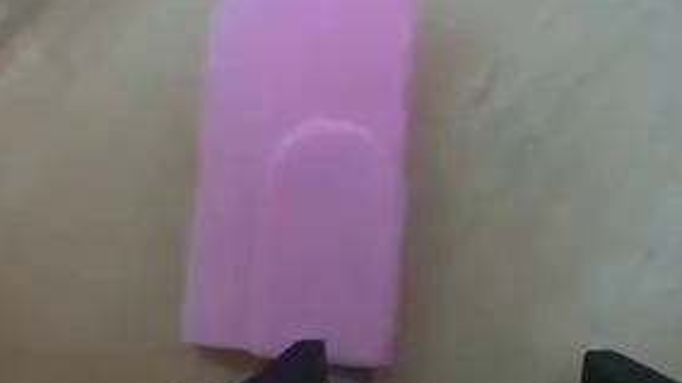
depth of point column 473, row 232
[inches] about 4.5 inches
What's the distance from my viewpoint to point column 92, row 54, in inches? about 4.9 inches
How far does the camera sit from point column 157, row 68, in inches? about 4.9 inches
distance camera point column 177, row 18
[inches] about 4.9 inches
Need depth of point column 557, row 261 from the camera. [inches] about 4.4 inches
